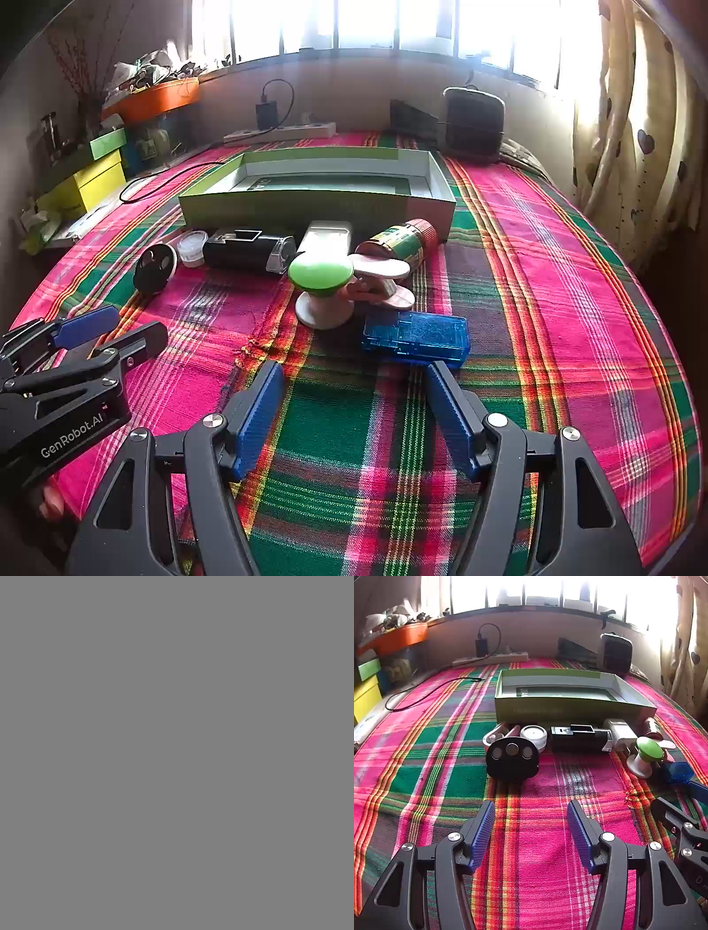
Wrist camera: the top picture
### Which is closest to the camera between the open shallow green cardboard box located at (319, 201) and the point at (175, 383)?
The point at (175, 383)

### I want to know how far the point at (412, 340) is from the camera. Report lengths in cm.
12.4 centimetres

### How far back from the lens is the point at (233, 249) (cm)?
17.2 centimetres

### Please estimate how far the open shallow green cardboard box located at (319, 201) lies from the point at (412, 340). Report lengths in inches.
5.0 inches

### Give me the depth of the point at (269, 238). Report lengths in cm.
17.2 centimetres

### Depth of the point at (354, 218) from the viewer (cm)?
20.4 centimetres

